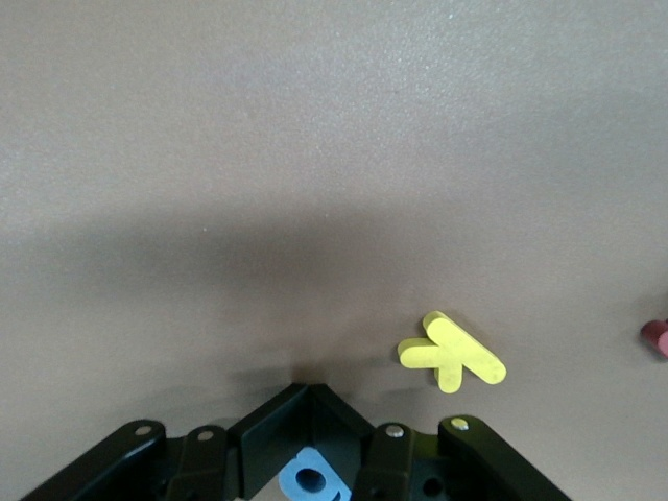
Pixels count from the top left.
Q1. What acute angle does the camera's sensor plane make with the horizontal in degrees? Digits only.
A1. 12

